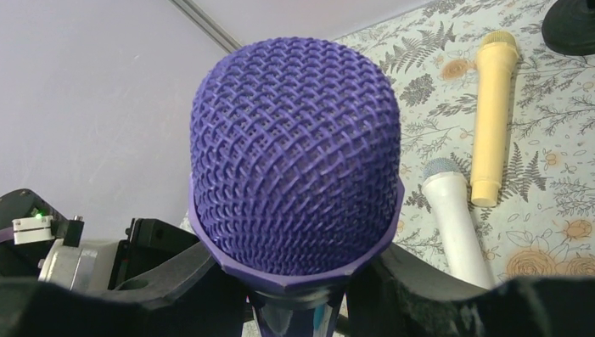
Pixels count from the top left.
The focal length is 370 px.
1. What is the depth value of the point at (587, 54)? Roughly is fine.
The point at (587, 54) sits about 41 centimeters away.
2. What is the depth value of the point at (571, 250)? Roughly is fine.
The point at (571, 250) sits about 32 centimeters away.
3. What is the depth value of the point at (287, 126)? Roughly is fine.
The point at (287, 126) sits about 6 centimeters away.
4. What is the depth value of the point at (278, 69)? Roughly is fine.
The point at (278, 69) sits about 7 centimeters away.
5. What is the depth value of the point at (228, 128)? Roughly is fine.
The point at (228, 128) sits about 7 centimeters away.
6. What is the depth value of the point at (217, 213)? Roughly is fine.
The point at (217, 213) sits about 7 centimeters away.
